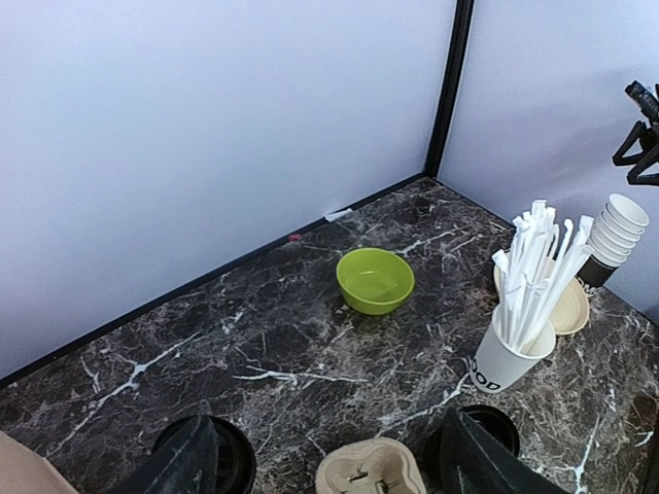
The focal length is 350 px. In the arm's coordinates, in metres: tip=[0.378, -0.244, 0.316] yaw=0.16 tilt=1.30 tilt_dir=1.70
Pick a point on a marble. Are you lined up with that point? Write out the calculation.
Marble: pixel (262, 349)
Where the gripper would land if lowered vertically: below the image
Gap right in the image ≈ -0.062 m
Gap up in the image ≈ 0.230 m
Image right, in the arm's axes = (cos(yaw), sin(yaw)) = (cos(0.16), sin(0.16)) = (0.987, 0.159)
Image up, in the arm's axes = (-sin(yaw), cos(yaw)) = (-0.159, 0.987)
Move = gap right * image right + gap up * image up = -0.062 * (0.987, 0.159) + 0.230 * (-0.159, 0.987) = (-0.098, 0.217) m
Target = tip + move = (0.378, -0.244) + (-0.098, 0.217) = (0.280, -0.027) m
Distance to move = sqrt((-0.098)^2 + 0.217^2) = 0.238 m
Lined up (within 0.02 m)? 0.238 >= 0.02, so no
